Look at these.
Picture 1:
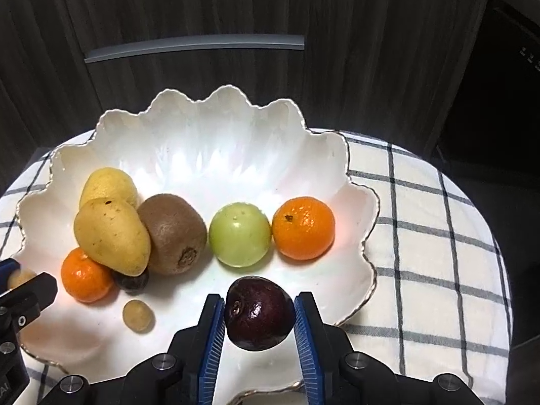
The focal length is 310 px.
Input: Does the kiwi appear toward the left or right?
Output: left
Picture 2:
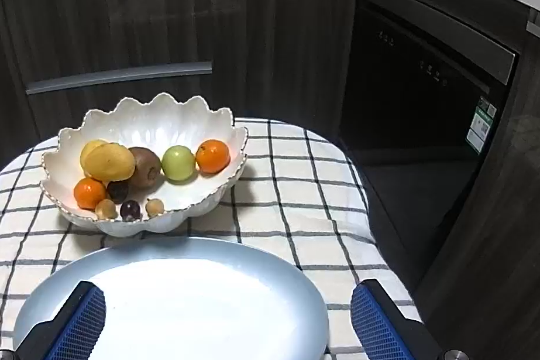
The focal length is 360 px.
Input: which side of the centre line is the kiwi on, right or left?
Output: left
